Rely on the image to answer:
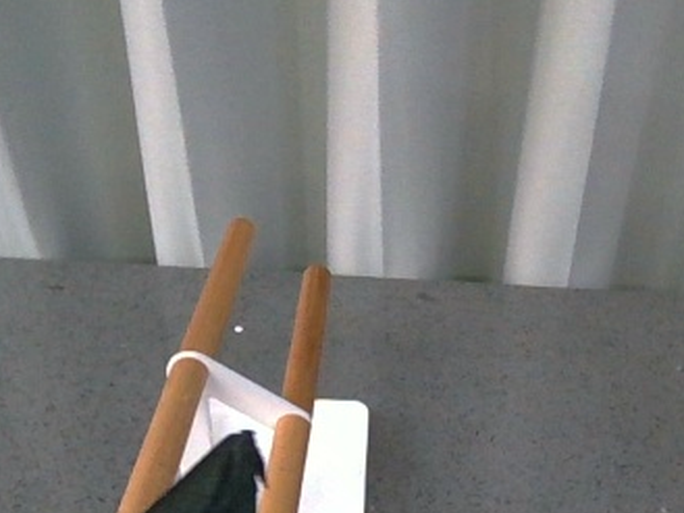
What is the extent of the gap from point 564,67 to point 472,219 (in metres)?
0.156

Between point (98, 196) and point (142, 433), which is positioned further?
point (98, 196)

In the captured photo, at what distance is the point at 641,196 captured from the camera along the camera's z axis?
645 millimetres

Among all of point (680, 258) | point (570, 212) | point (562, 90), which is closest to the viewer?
point (562, 90)

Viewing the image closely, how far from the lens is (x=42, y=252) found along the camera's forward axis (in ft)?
2.261

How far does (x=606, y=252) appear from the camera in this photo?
661 mm

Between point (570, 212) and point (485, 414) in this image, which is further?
point (570, 212)

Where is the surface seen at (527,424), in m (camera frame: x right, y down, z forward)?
(0.117, 0.106, 0.512)

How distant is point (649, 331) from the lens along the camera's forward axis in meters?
0.604

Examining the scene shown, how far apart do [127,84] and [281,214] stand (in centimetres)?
15.4

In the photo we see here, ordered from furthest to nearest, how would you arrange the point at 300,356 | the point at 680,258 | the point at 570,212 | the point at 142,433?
the point at 680,258 > the point at 570,212 > the point at 142,433 > the point at 300,356

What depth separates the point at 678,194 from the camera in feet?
2.128

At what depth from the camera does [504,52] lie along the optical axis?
0.594m

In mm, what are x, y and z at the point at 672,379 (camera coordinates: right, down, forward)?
(227, 84, 552)

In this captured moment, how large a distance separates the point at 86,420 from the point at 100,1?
0.294m

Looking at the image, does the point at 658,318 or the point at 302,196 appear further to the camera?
the point at 302,196

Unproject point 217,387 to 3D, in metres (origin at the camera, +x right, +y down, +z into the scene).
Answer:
(-0.050, 0.053, 0.337)

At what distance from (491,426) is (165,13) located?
33.8cm

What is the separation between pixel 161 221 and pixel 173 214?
0.057 ft

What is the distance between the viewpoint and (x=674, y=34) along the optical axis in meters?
0.573

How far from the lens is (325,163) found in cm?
64.6

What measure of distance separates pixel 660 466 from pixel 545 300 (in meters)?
0.191

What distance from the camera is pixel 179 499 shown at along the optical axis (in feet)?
0.279
